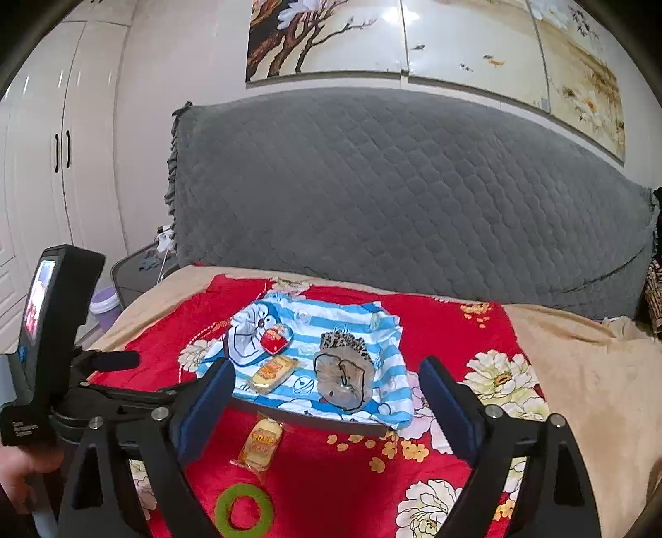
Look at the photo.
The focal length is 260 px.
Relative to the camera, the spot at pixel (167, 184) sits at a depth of 1.053 metres.
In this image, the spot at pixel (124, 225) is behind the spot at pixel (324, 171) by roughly 0.546 metres.
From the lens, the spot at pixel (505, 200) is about 0.572 metres away.
